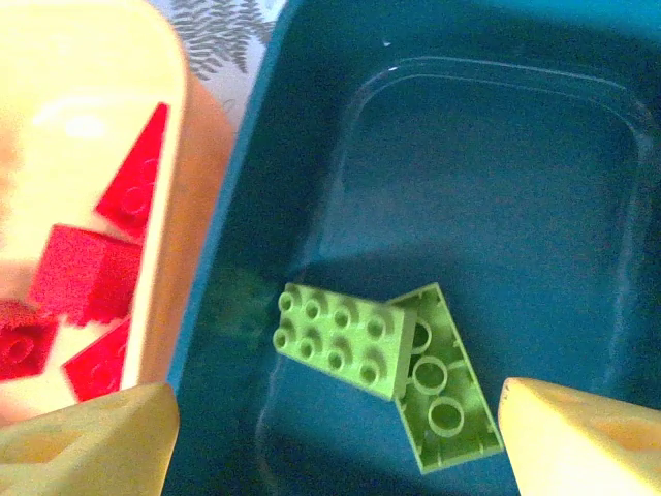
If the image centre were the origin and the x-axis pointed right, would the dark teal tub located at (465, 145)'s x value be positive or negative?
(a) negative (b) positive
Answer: (b)
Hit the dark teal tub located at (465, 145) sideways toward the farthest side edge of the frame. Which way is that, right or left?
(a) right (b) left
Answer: (b)
